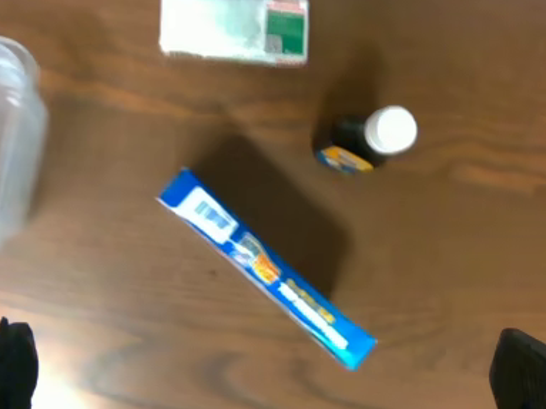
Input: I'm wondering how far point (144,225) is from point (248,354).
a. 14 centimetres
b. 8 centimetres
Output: a
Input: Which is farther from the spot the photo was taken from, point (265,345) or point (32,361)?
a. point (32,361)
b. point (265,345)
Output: b
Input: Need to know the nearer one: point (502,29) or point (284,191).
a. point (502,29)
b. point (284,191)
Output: b
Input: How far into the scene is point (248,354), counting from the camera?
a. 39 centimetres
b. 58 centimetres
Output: a
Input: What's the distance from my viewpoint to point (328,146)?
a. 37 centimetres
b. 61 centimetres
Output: a
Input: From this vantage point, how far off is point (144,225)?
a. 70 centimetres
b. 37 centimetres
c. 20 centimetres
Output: b
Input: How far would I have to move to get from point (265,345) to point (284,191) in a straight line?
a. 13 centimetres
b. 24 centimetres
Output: a
